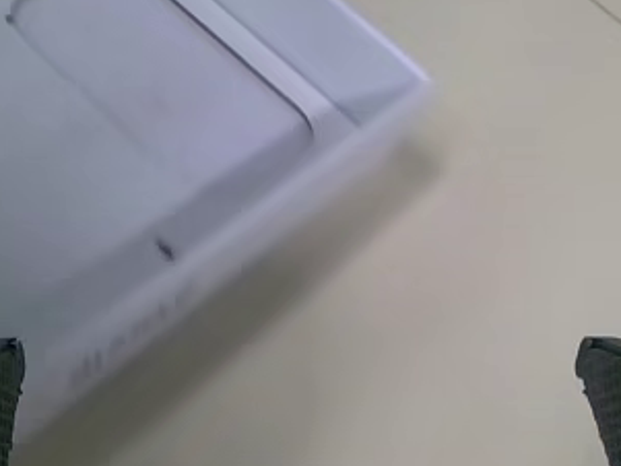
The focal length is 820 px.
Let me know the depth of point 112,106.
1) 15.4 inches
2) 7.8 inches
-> 2)
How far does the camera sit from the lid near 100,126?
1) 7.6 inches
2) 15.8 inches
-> 1)
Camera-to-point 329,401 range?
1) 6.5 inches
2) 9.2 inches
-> 1)
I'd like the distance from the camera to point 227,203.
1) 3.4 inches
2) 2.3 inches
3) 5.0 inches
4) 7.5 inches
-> 4)
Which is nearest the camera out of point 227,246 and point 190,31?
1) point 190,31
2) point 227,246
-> 2)
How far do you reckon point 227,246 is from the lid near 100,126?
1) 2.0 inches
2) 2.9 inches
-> 1)
